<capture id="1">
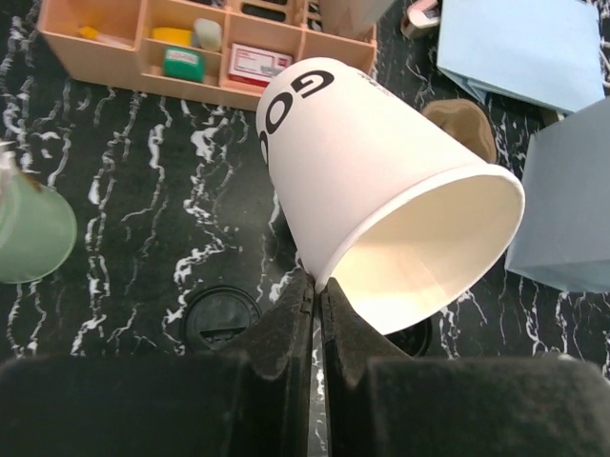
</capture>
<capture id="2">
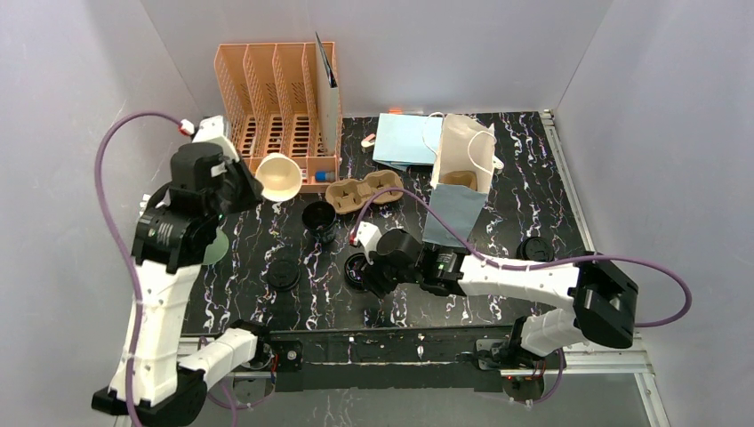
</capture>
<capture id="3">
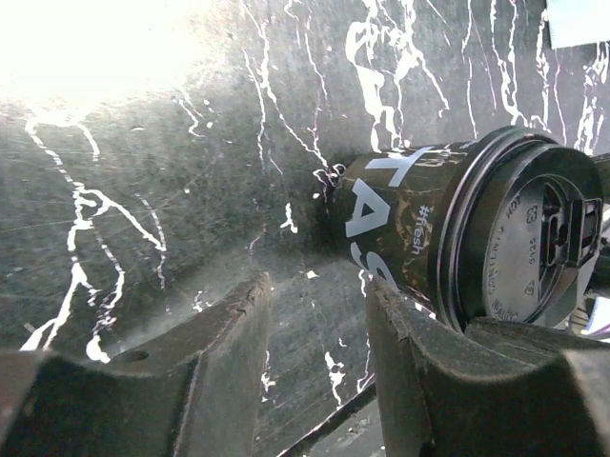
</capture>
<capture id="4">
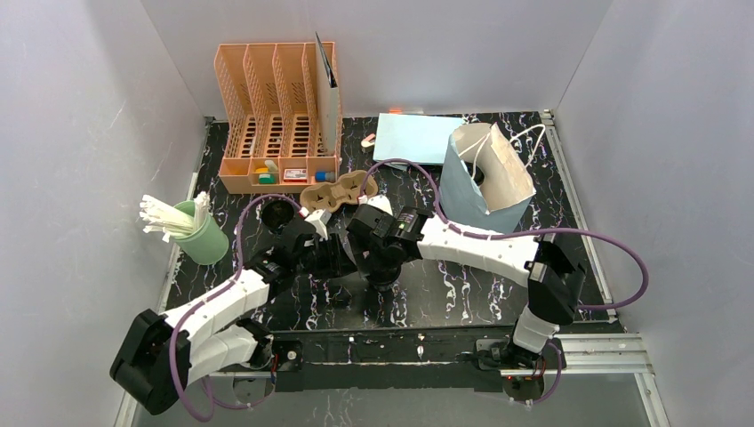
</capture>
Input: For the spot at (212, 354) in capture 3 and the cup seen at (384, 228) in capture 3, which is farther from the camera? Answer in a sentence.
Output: The cup seen at (384, 228) in capture 3 is deeper.
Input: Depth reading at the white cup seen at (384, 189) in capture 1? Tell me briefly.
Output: 11.9 cm from the camera.
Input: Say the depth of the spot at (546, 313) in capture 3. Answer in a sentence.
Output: The depth is 16.3 cm.
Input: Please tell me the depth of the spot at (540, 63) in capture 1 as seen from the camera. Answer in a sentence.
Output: The spot at (540, 63) in capture 1 sits about 57.2 cm away.
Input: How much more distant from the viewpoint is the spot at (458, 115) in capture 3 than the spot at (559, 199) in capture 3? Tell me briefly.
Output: Something like 11.7 cm.
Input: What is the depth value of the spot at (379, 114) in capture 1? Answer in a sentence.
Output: Its depth is about 14.8 cm.
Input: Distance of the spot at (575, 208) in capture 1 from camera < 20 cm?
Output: No.
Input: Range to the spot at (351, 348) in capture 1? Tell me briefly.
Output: Somewhere near 7.9 cm.
